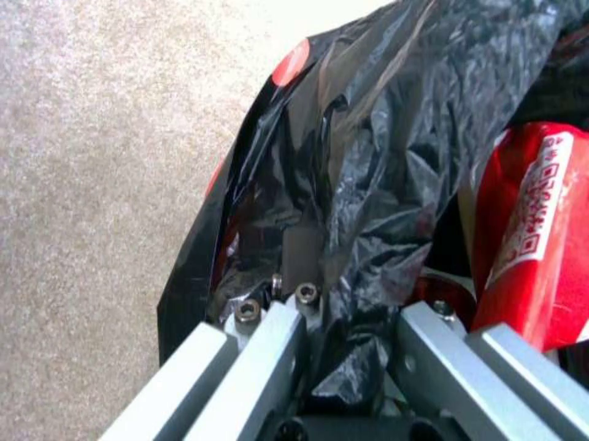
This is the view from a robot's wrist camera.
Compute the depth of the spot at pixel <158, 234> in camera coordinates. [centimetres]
34.9 cm.
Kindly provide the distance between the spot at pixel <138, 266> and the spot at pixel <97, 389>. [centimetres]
9.8 cm.
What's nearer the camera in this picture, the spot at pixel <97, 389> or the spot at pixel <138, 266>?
The spot at pixel <97, 389>.
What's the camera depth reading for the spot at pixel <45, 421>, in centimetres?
26.7 cm.
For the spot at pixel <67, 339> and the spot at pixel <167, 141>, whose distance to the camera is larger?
The spot at pixel <167, 141>.
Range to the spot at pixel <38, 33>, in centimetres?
35.4 cm.
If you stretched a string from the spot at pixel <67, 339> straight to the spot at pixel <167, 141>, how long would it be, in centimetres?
19.8 cm.
